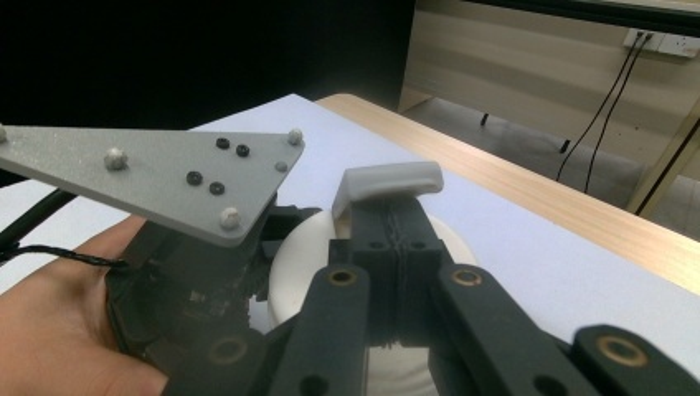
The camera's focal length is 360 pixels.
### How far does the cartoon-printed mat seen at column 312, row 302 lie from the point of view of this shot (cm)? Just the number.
no cartoon-printed mat in view

